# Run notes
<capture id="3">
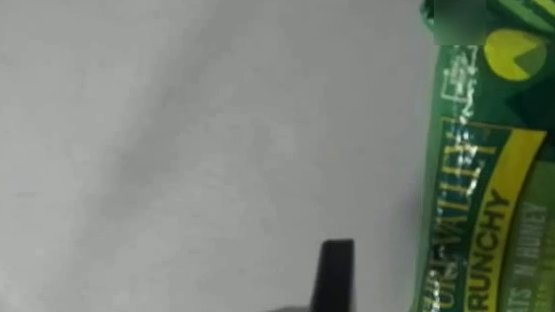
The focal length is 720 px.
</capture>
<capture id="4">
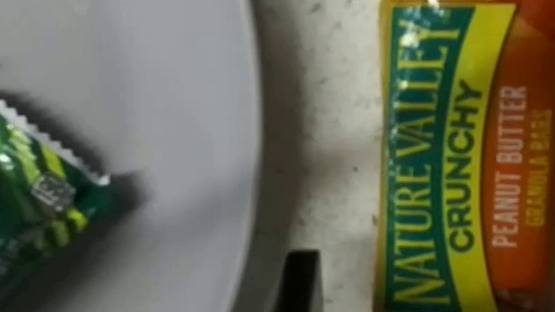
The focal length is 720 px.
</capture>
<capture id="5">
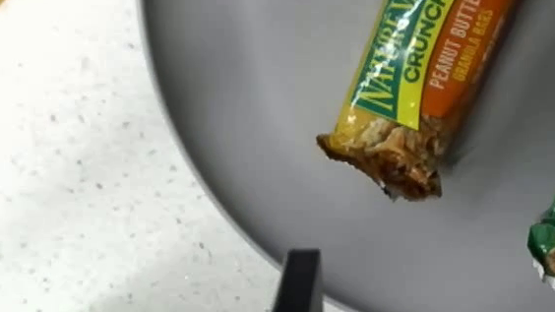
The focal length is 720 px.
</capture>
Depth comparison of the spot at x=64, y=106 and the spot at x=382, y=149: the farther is the spot at x=64, y=106.
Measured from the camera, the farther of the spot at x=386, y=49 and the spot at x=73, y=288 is the spot at x=73, y=288.
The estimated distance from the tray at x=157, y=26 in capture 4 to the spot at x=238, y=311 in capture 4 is seven centimetres.
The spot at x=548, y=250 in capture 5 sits twenty-six centimetres from the camera.
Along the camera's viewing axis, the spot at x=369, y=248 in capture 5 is twenty-nine centimetres out.
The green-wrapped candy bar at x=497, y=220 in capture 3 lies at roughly sixteen centimetres from the camera.
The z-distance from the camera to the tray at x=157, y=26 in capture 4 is seventeen centimetres.
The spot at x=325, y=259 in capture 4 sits eighteen centimetres from the camera.
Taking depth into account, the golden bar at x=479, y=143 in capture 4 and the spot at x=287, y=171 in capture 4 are five centimetres apart.
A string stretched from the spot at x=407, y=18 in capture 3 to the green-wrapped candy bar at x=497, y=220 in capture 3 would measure six centimetres.
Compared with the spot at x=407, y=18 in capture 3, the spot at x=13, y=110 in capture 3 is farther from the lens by three centimetres.
